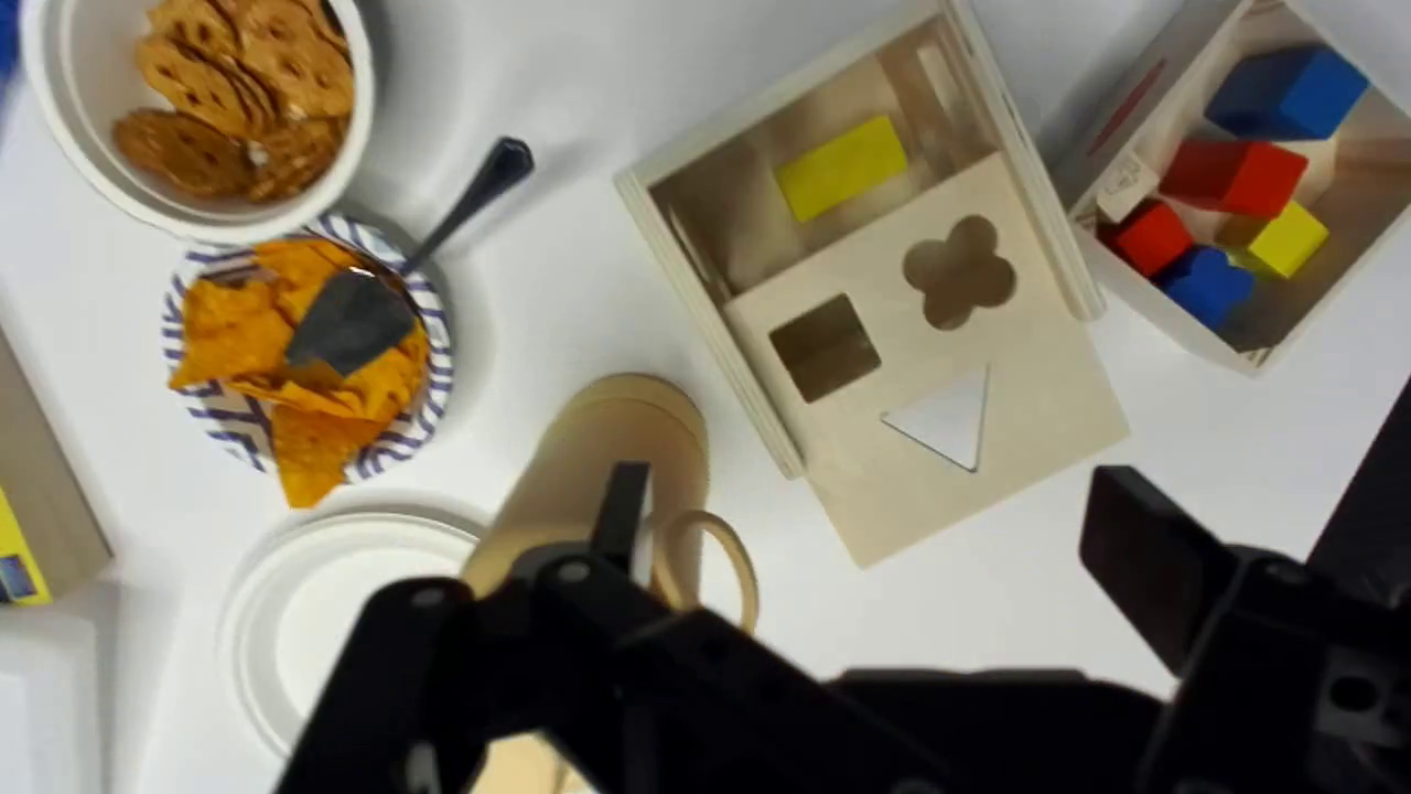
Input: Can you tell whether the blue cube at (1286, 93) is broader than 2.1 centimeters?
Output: Yes
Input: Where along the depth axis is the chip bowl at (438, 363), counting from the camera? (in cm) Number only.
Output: 42.8
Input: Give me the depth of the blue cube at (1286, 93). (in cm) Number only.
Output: 36.9
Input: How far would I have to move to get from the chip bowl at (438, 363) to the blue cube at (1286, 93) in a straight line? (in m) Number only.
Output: 0.428
